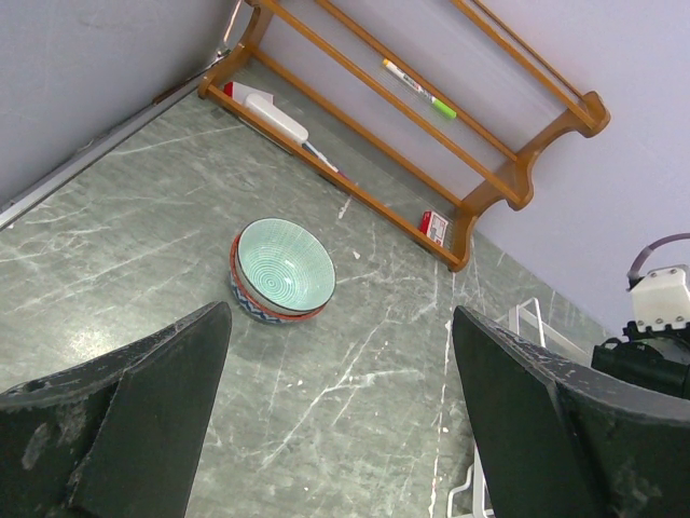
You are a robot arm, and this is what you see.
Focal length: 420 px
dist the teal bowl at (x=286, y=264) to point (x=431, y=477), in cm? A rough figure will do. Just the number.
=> 29
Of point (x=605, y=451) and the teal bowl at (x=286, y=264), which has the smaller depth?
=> point (x=605, y=451)
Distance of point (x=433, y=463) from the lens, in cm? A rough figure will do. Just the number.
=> 49
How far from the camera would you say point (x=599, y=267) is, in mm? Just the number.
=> 836
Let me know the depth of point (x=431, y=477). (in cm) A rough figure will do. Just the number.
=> 48
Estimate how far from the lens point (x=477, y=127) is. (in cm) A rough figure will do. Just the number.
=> 70
